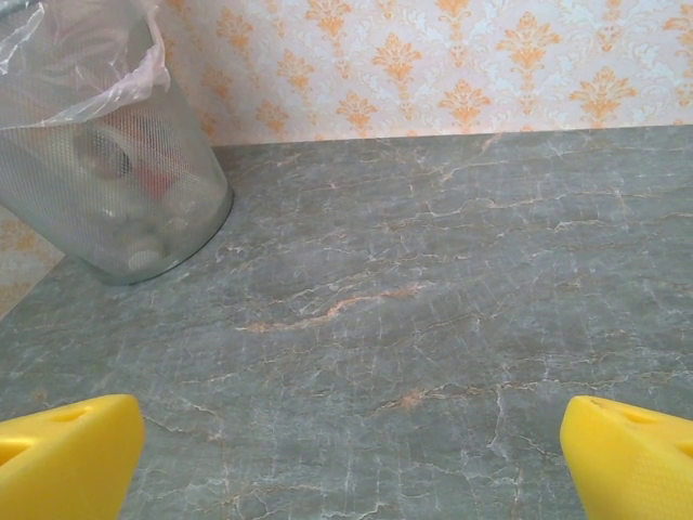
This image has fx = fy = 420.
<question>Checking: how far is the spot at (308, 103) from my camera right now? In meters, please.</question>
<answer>0.584 meters.</answer>
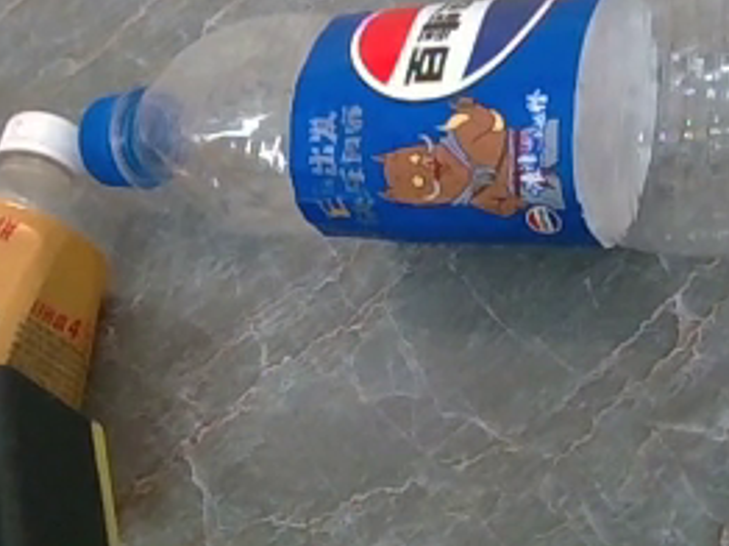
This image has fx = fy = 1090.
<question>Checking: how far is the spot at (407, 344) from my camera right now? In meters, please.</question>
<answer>0.292 meters.</answer>
